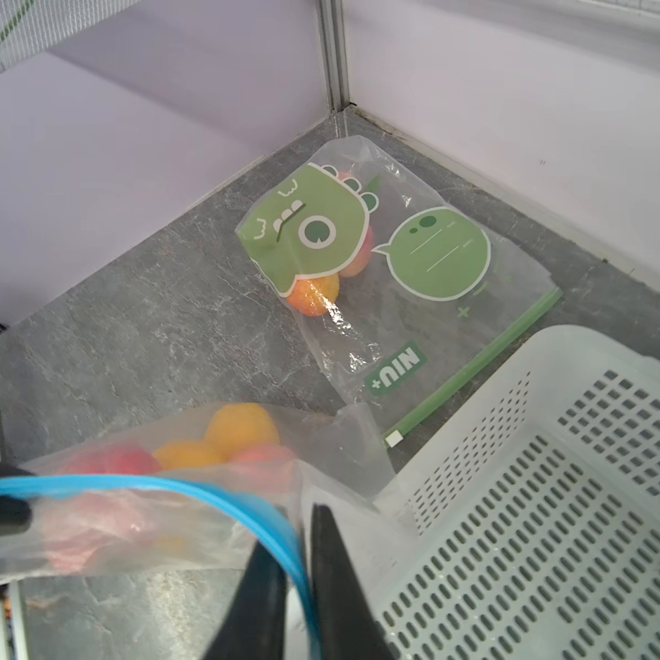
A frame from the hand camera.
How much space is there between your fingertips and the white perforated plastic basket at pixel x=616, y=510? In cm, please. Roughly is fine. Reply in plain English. I'd put it at 35 centimeters.
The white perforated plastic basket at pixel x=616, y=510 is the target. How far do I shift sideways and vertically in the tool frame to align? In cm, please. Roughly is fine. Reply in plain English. It's 27 centimeters right and 18 centimeters down.
